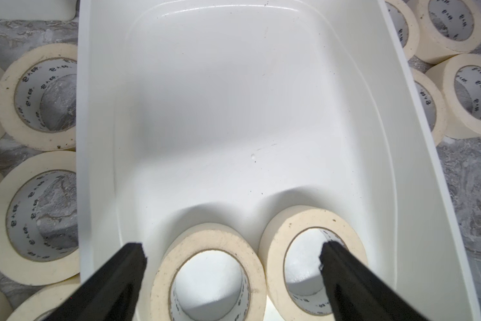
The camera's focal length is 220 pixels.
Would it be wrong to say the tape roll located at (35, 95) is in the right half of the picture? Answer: yes
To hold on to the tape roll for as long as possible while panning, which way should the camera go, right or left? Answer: left
